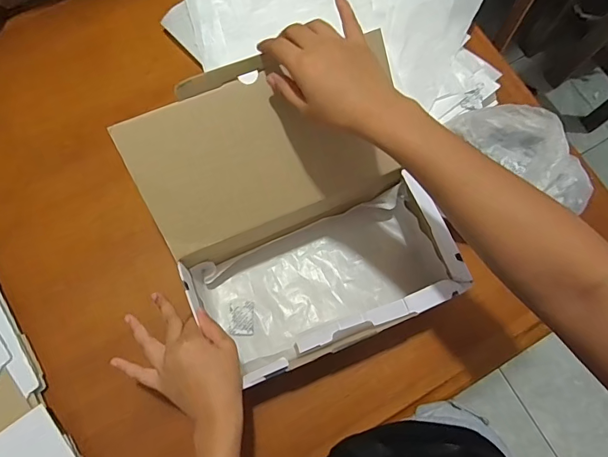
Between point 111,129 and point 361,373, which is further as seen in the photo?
point 361,373

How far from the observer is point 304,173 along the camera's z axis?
0.440m

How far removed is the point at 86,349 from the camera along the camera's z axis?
0.526m

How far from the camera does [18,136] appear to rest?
1.890ft

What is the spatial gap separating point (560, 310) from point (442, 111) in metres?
0.344

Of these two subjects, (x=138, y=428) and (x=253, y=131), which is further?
(x=138, y=428)

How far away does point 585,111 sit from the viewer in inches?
55.28

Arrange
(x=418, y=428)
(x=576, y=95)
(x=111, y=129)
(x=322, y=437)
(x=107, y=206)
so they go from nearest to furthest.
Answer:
(x=111, y=129) → (x=418, y=428) → (x=322, y=437) → (x=107, y=206) → (x=576, y=95)

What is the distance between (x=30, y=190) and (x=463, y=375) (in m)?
0.607

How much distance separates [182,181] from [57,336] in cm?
28.1

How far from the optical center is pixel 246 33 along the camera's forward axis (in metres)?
0.597

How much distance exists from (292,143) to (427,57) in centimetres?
27.6

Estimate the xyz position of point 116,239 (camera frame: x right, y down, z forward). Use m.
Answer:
(-0.248, 0.014, 0.556)

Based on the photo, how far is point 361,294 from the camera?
514mm

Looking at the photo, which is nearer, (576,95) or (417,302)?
(417,302)

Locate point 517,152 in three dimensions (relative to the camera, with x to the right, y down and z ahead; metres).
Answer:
(0.266, -0.094, 0.524)

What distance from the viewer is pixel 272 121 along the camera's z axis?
1.367ft

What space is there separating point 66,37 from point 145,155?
0.362 metres

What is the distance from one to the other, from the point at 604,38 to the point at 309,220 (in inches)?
48.41

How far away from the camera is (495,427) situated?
1.153m

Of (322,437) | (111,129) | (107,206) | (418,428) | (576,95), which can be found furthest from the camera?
(576,95)

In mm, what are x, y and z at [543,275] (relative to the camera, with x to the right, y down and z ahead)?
(167, 33, 293)

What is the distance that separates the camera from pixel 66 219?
556mm
